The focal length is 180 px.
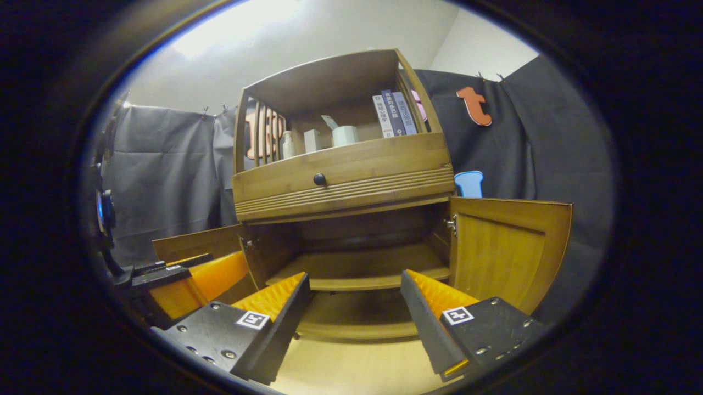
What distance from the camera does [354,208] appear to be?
35.5cm

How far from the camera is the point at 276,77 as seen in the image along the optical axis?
0.449 m

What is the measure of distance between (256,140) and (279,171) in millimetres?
339

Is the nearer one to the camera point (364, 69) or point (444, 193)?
point (444, 193)

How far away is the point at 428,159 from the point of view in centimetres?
32.4

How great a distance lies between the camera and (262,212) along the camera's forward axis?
1.241 feet

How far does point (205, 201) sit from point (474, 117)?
1.379 metres

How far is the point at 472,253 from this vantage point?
0.842ft

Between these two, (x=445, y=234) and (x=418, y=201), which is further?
(x=445, y=234)

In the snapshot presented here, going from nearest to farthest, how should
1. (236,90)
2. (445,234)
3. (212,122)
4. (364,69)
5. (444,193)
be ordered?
(444,193) < (445,234) < (364,69) < (212,122) < (236,90)

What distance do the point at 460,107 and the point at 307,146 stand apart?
77.4 centimetres

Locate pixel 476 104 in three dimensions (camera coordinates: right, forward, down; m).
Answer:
(0.663, 0.618, -0.584)

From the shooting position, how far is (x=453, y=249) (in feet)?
1.115

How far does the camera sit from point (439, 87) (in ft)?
2.206

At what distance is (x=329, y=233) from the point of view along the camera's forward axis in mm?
786

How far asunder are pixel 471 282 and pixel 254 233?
22.35 inches

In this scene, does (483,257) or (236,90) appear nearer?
(483,257)

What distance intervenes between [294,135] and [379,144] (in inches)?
22.11

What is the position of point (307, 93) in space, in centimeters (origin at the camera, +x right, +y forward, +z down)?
(-18.9, 59.7, -51.8)

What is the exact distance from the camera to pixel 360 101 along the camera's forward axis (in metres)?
0.689

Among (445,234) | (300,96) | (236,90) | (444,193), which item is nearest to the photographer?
(444,193)

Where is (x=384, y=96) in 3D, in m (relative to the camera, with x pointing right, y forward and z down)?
(0.119, 0.528, -0.431)

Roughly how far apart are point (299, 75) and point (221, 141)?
60.3 cm
